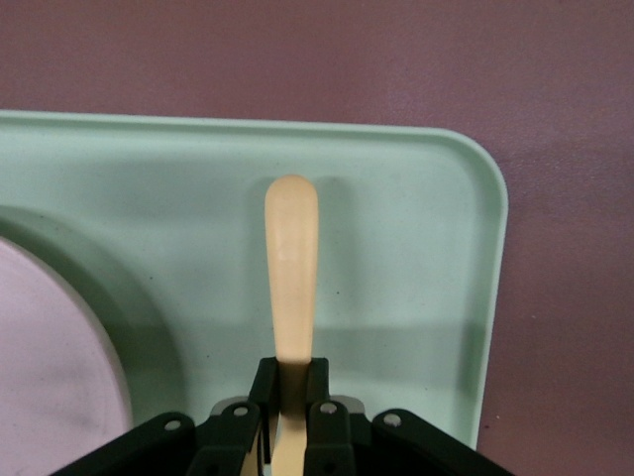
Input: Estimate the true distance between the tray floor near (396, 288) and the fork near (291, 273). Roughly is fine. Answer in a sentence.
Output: The 3D distance between the tray floor near (396, 288) and the fork near (291, 273) comes to 6 cm.
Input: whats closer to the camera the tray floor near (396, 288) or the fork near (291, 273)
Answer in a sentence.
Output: Out of the tray floor near (396, 288) and the fork near (291, 273), closest to the camera is the fork.
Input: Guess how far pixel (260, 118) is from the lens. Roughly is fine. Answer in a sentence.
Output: Seen from the camera, pixel (260, 118) lies at a depth of 18 cm.
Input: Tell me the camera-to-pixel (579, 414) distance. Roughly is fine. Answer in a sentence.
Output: Measured from the camera, pixel (579, 414) is 19 cm away.
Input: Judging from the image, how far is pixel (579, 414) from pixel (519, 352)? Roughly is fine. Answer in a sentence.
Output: The straight-line distance between pixel (579, 414) and pixel (519, 352) is 5 cm.
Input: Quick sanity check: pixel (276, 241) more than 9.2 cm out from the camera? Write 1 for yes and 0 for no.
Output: 1
